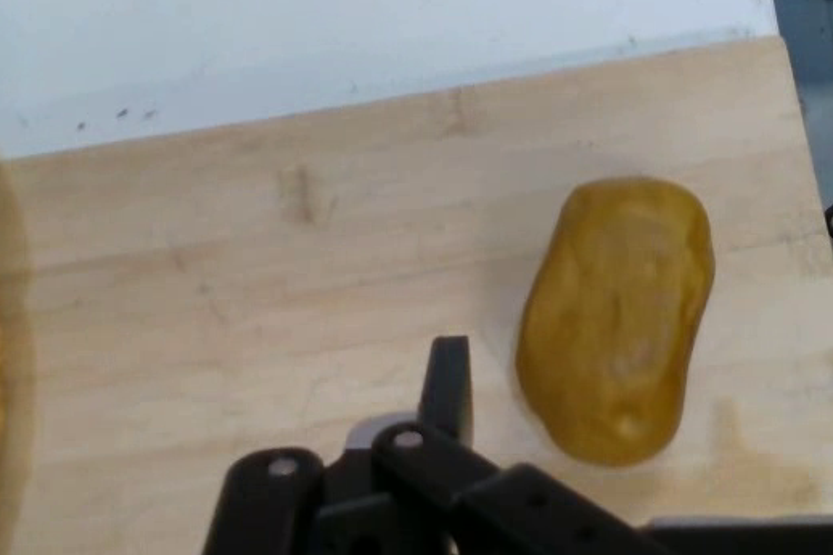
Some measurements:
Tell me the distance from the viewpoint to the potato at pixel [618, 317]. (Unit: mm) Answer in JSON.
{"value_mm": 298}
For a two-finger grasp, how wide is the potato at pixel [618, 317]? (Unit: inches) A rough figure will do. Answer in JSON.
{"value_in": 2}
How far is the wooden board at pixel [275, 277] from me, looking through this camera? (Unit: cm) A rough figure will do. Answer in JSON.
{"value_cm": 36}
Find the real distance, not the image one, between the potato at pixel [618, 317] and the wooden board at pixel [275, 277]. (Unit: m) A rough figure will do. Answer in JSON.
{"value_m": 0.14}
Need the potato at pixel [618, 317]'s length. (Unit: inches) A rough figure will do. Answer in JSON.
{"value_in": 4}
